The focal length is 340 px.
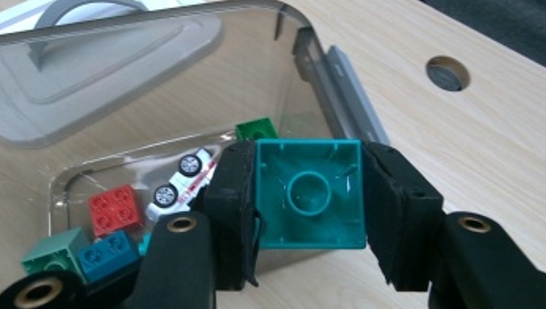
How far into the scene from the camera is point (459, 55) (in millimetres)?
381

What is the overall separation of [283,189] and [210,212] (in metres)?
0.03

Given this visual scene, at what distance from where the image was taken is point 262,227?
92 millimetres

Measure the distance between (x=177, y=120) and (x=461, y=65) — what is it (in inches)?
12.29

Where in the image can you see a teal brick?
(308, 193)

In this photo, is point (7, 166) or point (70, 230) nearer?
point (70, 230)

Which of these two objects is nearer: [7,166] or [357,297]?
[357,297]

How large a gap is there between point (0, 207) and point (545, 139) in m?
0.50

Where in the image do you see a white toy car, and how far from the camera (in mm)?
(183, 174), 253 mm

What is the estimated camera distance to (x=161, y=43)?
0.22 meters

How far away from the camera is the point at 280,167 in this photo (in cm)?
9.8

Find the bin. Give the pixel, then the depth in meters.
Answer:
(183, 51), 0.237 meters

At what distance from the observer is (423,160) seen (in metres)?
0.32

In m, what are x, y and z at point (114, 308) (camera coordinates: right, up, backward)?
(-0.029, -0.028, -0.064)

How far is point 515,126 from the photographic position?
13.49 inches

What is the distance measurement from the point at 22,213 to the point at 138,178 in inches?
3.63

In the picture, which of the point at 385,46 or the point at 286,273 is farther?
the point at 385,46

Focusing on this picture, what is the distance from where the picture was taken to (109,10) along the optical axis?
37.1cm

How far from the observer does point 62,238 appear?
253 millimetres

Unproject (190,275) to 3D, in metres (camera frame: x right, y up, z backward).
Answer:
(-0.013, -0.020, -0.056)
